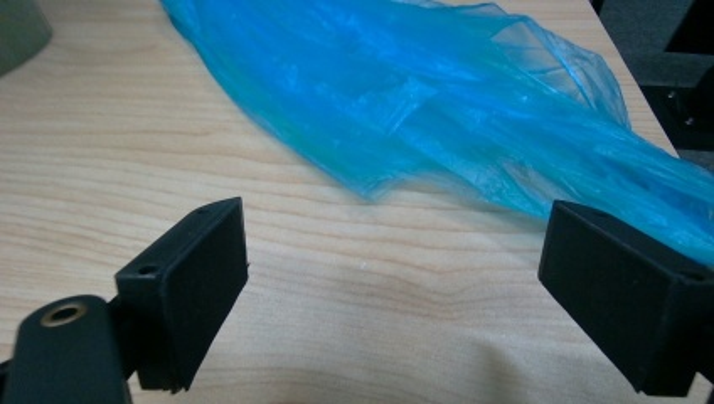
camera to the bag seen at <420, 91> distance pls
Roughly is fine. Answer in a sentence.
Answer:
It's 199 mm away.
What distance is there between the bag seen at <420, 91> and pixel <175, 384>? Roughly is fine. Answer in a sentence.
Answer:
It's about 176 mm.
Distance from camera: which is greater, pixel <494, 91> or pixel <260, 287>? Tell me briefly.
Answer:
Farther: pixel <494, 91>
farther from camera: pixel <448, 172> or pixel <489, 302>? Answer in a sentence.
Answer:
Pixel <448, 172> is deeper.
